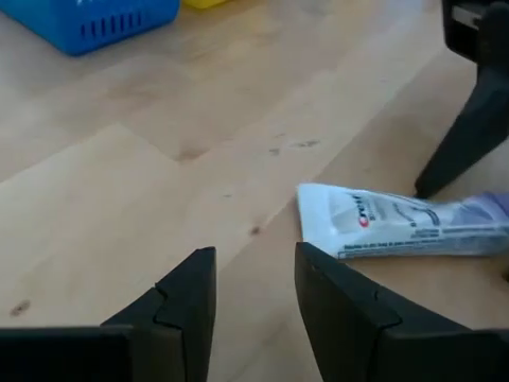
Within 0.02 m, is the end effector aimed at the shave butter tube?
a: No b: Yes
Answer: a
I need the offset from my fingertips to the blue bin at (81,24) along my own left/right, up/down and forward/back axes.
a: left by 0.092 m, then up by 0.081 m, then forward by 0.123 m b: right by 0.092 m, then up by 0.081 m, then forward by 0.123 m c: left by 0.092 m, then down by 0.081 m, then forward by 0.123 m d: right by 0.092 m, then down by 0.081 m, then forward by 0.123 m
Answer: a
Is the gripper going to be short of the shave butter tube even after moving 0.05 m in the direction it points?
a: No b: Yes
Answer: a
